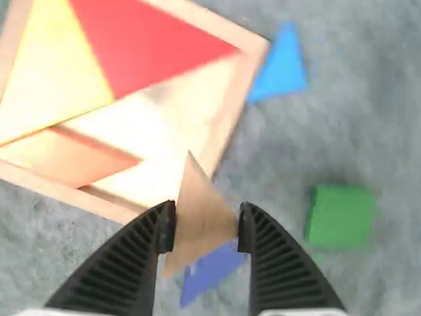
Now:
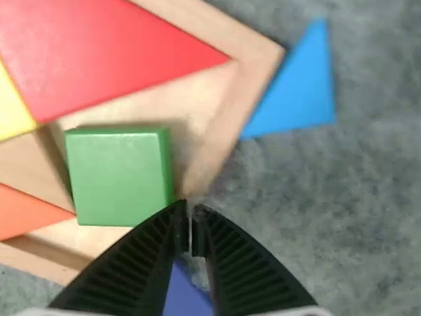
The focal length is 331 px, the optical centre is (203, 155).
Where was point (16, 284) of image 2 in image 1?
[82, 231]
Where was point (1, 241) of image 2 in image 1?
[79, 188]
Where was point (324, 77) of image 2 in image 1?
[296, 56]
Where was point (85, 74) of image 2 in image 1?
[143, 62]
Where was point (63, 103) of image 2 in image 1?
[129, 82]
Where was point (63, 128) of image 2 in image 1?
[124, 104]
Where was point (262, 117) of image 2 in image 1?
[259, 85]
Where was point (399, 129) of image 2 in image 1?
[351, 93]
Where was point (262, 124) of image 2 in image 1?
[259, 91]
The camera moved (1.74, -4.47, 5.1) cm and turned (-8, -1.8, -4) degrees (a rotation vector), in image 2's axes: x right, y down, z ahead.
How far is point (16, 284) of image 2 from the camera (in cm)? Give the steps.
Match in image 1: (82, 231)
Lens distortion: small
Corrected for the turn = (82, 231) rotated by (8, 1.8, 4) degrees = (93, 175)
Shift in y = 175 - 284 = -109 px
Pixels from centre = 175 - 155 = 20 px
Depth = (focal length · move down - pixels from centre · move ahead) / shift = (331 · (-4.47) - 20 · 5.1) / (-109) = (-1479.57 - 102) / (-109) = -1581.57 / (-109) = 14.5 cm
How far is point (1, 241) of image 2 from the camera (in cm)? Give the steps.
Match in image 1: (79, 188)
Lens distortion: small
Corrected for the turn = (79, 188) rotated by (8, 1.8, 4) degrees = (91, 133)
Shift in y = 133 - 241 = -108 px
Pixels from centre = 133 - 155 = -22 px
Depth = (focal length · move down - pixels from centre · move ahead) / shift = (331 · (-4.47) - (-22) · 5.1) / (-108) = (-1479.57 - (-112.2)) / (-108) = -1367.37 / (-108) = 12.7 cm
